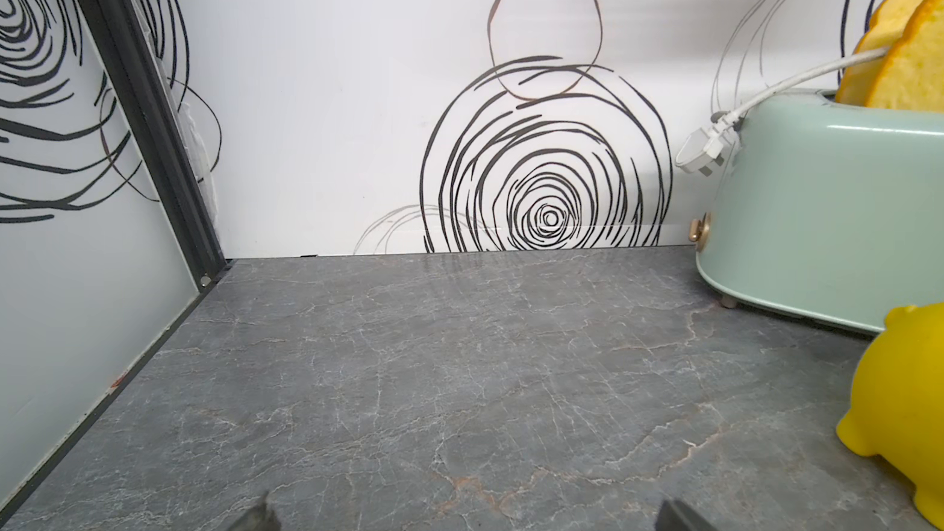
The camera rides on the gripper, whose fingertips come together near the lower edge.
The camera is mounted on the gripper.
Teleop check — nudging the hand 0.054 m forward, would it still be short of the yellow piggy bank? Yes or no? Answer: yes
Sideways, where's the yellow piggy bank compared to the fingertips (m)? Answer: Probably 0.239 m to the right.
